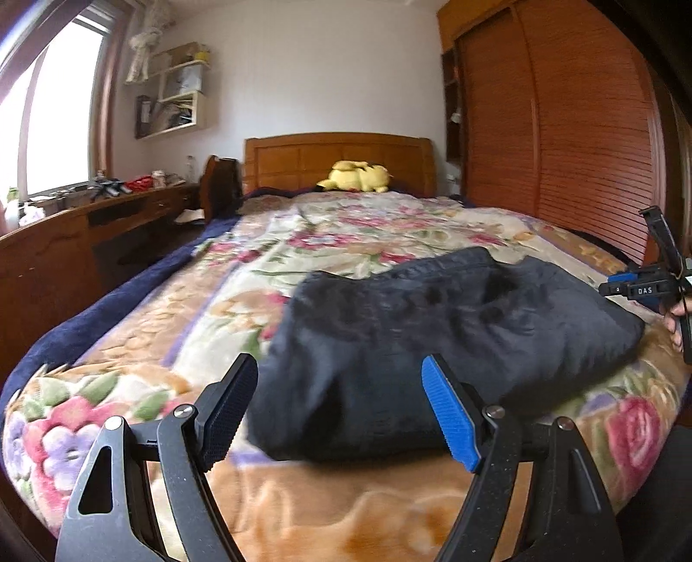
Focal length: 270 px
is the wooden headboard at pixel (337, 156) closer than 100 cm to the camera nope
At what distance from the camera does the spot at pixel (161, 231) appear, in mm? 1332 mm
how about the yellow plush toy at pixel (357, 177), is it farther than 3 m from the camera nope
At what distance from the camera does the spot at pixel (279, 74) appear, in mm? 1482 mm
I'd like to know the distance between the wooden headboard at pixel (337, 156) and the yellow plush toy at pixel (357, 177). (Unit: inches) 11.4 in
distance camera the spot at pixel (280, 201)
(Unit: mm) 1484 mm
